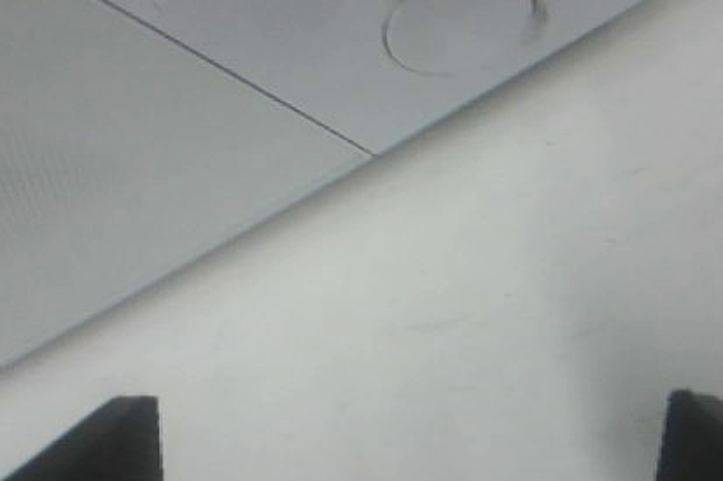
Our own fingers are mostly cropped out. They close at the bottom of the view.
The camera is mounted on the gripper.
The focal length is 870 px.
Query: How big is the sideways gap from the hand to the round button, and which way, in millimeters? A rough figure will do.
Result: right 14 mm
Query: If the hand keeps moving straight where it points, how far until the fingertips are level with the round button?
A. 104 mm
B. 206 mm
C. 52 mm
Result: A.
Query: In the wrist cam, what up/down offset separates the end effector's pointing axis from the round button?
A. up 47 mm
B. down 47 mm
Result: A.
